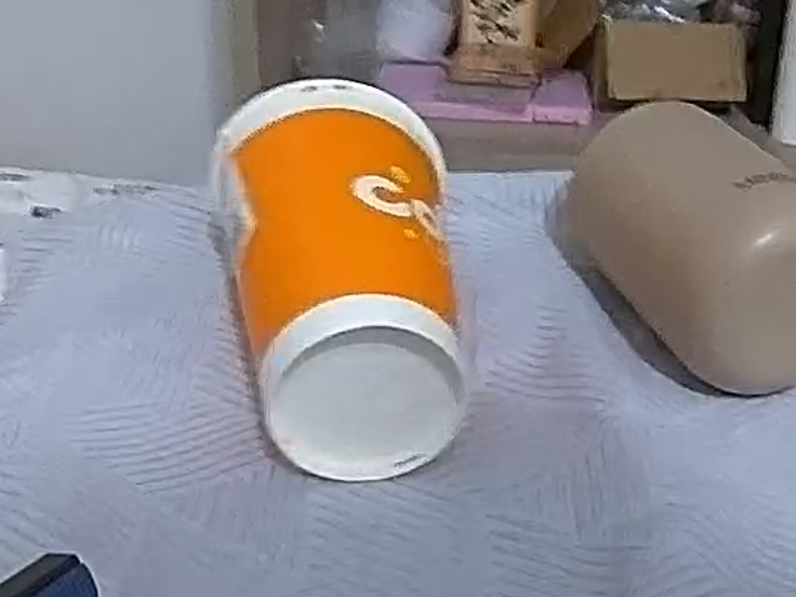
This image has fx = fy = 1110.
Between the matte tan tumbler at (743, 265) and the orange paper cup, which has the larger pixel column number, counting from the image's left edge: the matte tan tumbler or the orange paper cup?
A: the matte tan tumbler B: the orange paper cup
A

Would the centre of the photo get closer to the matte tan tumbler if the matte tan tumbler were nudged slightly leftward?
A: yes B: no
A

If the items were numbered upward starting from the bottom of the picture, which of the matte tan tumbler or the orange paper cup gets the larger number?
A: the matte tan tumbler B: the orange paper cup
B

